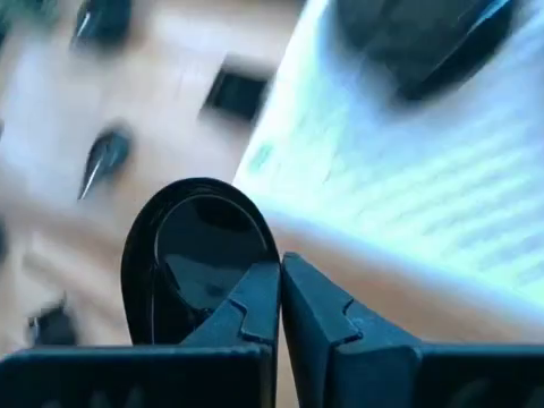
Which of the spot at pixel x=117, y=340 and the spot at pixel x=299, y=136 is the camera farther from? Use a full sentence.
Of the spot at pixel x=117, y=340 and the spot at pixel x=299, y=136, the one farther from the camera is the spot at pixel x=117, y=340.
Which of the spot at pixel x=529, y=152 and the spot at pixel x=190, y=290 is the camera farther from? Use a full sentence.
Of the spot at pixel x=529, y=152 and the spot at pixel x=190, y=290, the one farther from the camera is the spot at pixel x=529, y=152.
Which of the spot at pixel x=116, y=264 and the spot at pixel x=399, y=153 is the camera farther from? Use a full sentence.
Of the spot at pixel x=116, y=264 and the spot at pixel x=399, y=153, the one farther from the camera is the spot at pixel x=116, y=264.
